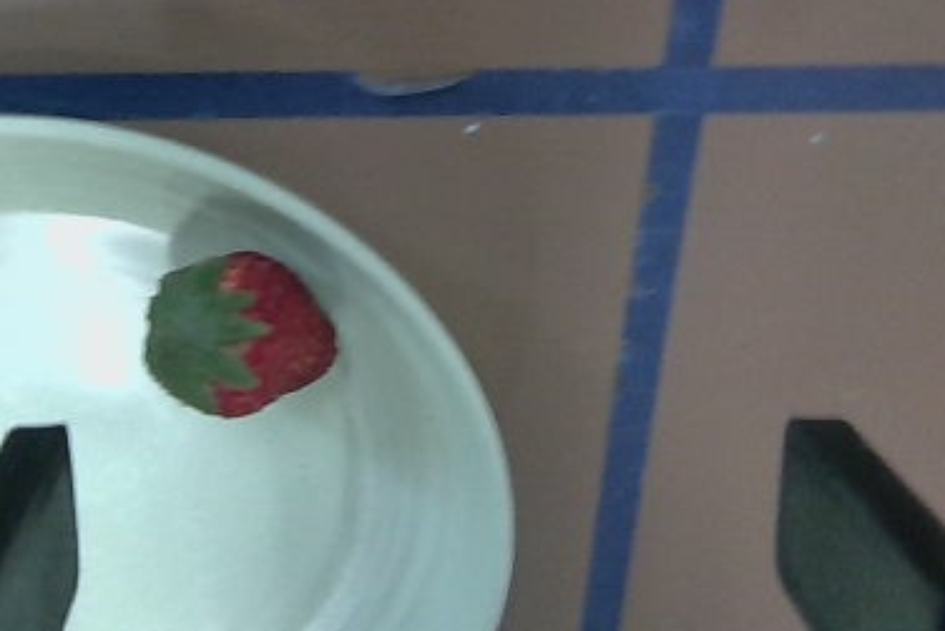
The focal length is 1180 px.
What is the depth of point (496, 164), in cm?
23.3
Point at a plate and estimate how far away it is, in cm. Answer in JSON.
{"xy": [295, 566], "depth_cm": 26.7}
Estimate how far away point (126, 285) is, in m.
0.235
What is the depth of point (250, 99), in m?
0.226
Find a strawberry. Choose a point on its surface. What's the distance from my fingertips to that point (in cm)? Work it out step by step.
Where the fingertips would meet: pixel (423, 447), depth ≈ 15.9 cm
Strawberry: pixel (237, 330), depth ≈ 21.4 cm
Ahead = object depth − fingertip depth = 21.4 − 15.9 = 5.5 cm
Right of the fingertips ≈ -3.0 cm
Down from the fingertips ≈ -0.8 cm
Straight-line distance = √(ahead² + right² + down²) = √(5.5² + (-3.0)² + (-0.8)²) = 6.3 cm
